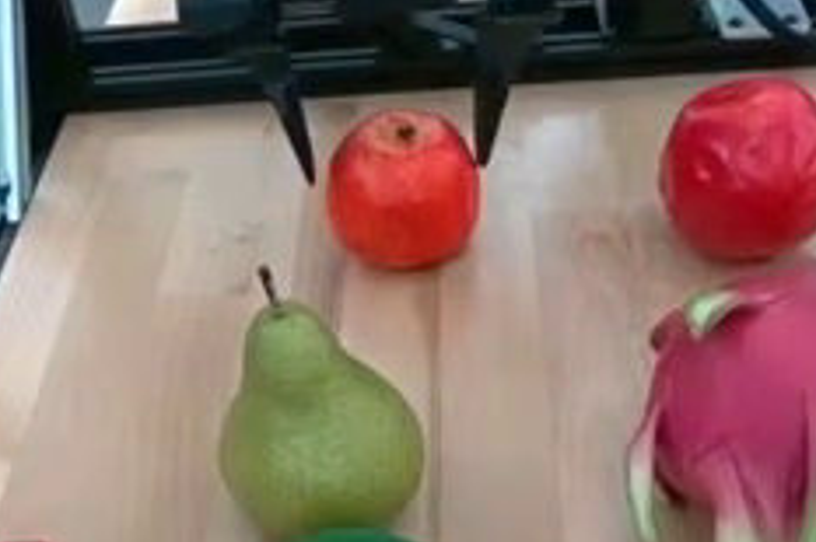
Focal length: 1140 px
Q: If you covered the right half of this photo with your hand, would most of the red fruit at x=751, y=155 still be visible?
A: no
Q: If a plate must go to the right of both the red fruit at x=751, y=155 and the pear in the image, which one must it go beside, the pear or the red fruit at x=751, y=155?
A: the red fruit
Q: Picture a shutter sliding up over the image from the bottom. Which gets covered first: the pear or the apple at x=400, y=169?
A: the pear
